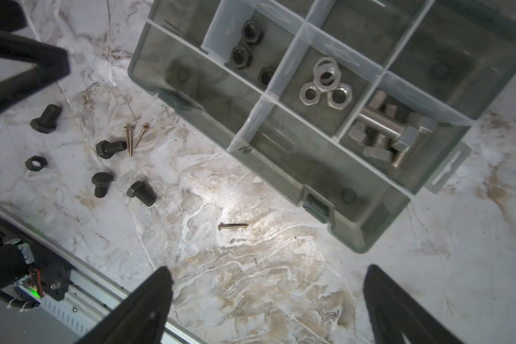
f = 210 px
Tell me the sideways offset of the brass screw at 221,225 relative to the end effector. 5.9cm to the left
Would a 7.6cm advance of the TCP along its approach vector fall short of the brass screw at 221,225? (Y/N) Y
